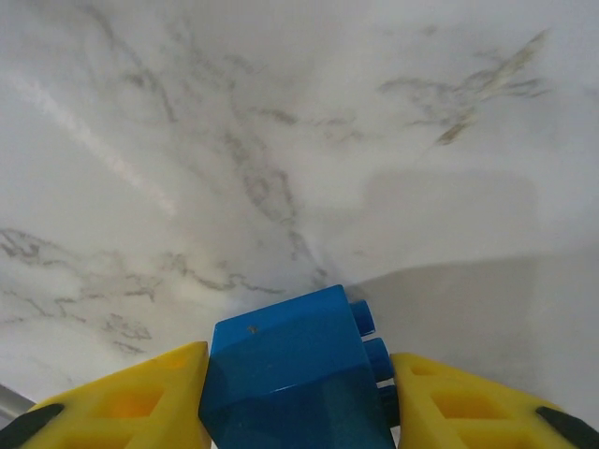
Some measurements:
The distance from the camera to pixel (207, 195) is 9.9 cm.
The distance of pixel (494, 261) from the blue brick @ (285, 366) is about 7.2 cm.
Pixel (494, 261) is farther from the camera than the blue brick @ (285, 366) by 3.1 cm.
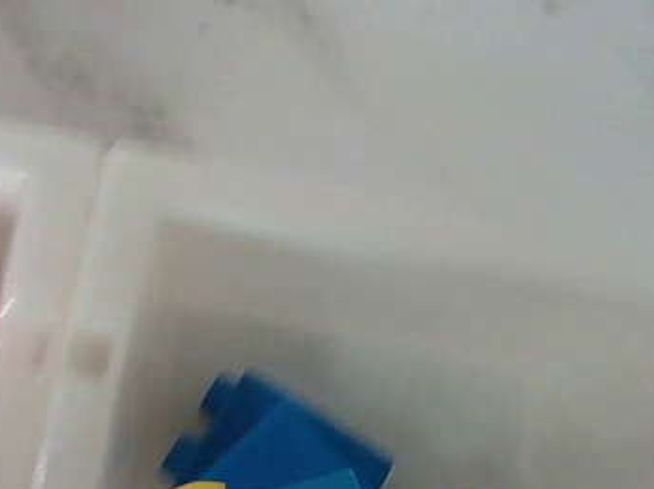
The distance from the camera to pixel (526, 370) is 20.2 cm.
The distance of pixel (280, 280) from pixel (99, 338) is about 3.6 cm.
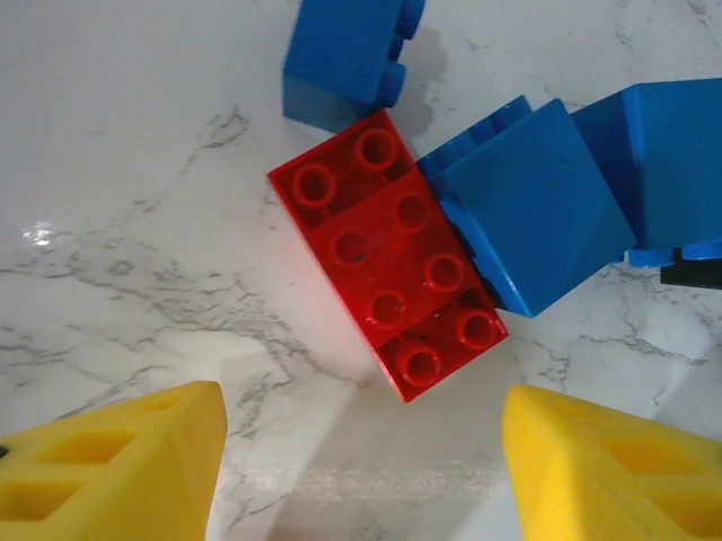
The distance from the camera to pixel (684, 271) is 12.9 cm.
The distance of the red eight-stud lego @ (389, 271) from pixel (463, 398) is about 5.2 cm.
